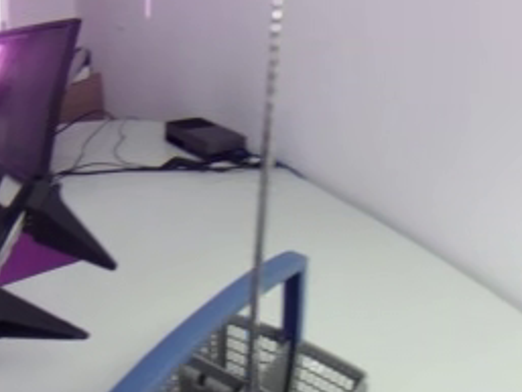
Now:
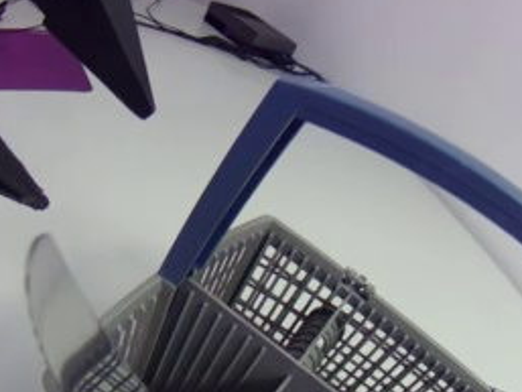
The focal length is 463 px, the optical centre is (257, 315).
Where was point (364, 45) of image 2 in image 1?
[299, 116]
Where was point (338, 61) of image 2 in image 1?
[285, 137]
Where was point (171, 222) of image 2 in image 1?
hidden
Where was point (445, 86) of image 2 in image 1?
[371, 128]
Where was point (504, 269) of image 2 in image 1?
[474, 271]
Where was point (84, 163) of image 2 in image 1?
[87, 325]
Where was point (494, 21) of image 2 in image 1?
[385, 53]
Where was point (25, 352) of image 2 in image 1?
out of view
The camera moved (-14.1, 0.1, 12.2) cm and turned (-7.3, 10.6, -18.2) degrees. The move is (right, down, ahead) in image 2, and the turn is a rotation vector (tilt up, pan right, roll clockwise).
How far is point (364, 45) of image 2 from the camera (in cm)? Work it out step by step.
Same point in image 1: (299, 116)
Lens distortion: too large to triangulate
Estimated depth ≈ 81.0 cm
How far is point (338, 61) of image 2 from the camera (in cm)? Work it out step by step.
Same point in image 1: (285, 137)
Lens distortion: too large to triangulate
Estimated depth ≈ 87.3 cm
